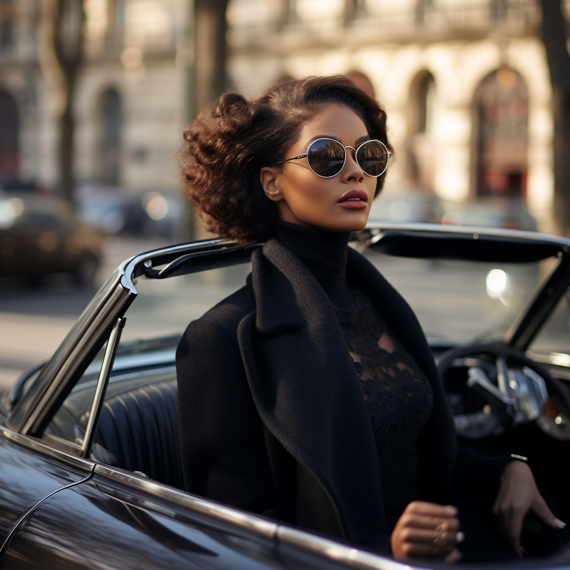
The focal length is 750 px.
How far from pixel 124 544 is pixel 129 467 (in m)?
0.86

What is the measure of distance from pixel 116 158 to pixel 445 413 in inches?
1388

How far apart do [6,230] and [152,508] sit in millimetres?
12191

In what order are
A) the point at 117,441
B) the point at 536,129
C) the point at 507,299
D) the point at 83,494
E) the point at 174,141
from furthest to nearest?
1. the point at 174,141
2. the point at 536,129
3. the point at 507,299
4. the point at 117,441
5. the point at 83,494

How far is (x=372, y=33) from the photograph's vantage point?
2891cm

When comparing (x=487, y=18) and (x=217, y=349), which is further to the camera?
(x=487, y=18)

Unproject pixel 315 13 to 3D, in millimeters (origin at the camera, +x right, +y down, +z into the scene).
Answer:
(1254, -11015, 30625)

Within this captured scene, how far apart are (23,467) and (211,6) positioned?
8888mm

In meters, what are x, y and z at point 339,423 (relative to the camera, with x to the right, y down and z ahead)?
(0.13, 0.33, 1.78)

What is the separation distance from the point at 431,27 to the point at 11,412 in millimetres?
27996

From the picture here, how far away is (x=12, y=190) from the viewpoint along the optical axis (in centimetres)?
1852

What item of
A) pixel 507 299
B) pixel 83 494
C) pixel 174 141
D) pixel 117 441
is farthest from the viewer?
pixel 174 141

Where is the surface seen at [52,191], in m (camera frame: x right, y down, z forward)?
(-7.66, -3.07, 24.81)

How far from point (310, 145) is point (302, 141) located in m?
0.05

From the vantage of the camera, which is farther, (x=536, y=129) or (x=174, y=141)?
(x=174, y=141)

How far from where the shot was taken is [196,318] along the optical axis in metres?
1.93

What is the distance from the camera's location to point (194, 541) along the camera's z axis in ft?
4.69

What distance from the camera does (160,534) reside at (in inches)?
58.4

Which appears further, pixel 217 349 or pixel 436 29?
pixel 436 29

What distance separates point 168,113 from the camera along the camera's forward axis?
33.1 m

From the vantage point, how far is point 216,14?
9.84m

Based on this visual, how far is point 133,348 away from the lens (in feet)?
9.30

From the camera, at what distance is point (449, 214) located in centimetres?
1867
